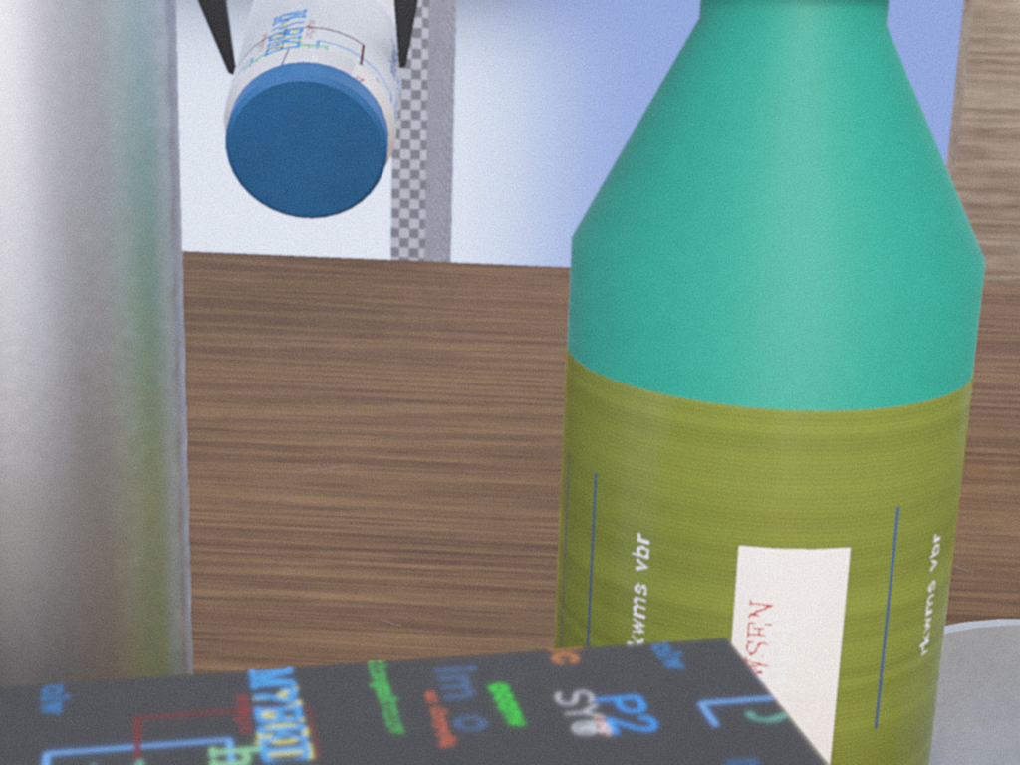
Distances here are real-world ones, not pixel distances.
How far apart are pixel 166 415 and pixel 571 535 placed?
68 mm

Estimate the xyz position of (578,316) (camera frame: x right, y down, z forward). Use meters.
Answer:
(0.010, -0.009, 0.235)

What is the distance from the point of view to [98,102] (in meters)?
0.181

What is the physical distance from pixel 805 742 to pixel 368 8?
0.599m

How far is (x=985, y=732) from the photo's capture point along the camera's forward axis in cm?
32.1

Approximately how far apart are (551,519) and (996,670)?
14.5 centimetres

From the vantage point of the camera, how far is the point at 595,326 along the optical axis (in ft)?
0.752

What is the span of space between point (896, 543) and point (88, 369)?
11.0 centimetres

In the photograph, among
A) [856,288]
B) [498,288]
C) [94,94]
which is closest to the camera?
[94,94]

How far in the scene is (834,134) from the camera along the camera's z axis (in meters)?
0.216

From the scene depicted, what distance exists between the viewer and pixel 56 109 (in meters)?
0.178

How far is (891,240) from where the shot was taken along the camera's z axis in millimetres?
215

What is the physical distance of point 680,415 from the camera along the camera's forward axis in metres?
0.220

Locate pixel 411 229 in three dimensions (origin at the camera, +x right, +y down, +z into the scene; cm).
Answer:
(-9.8, -15.2, 163.6)

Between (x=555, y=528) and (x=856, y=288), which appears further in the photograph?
(x=555, y=528)

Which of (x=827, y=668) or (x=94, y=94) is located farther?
(x=827, y=668)

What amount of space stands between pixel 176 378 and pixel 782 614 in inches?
3.42

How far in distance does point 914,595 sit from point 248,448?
0.295 meters

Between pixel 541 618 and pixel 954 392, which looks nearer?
pixel 954 392

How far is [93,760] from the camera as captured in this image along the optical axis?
0.123 m

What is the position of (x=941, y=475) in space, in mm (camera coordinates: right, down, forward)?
(60, 13, 229)

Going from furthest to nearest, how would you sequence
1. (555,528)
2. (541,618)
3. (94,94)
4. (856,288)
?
1. (555,528)
2. (541,618)
3. (856,288)
4. (94,94)

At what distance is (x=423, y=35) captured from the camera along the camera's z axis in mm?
1583
